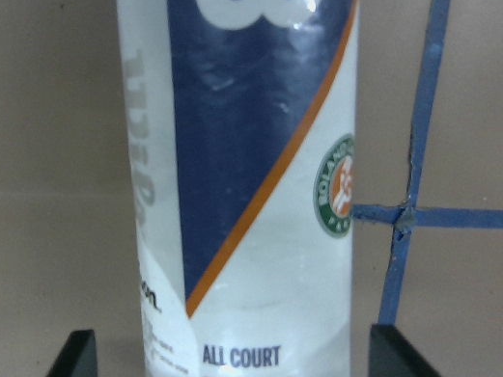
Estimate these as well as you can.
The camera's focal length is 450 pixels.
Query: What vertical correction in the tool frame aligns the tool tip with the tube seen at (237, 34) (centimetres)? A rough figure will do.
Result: Up 10 cm
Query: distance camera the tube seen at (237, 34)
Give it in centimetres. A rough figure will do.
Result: 10 cm
